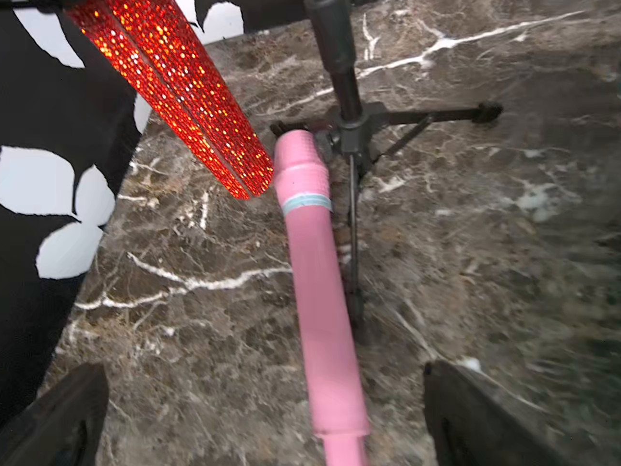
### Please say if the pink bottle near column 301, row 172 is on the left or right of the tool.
Should be right.

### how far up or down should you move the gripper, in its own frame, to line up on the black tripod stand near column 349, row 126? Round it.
It's 3 centimeters up.

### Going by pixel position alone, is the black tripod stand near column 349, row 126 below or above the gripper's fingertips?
In the shot, the black tripod stand near column 349, row 126 is above the gripper's fingertips.

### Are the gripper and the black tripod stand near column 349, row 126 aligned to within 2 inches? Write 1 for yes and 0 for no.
0

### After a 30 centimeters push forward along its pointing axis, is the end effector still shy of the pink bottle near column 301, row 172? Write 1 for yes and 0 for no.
0

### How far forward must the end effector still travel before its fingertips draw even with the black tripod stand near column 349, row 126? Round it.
About 14 centimeters, forward only.

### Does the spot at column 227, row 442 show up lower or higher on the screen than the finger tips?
The spot at column 227, row 442 is lower in the camera image.

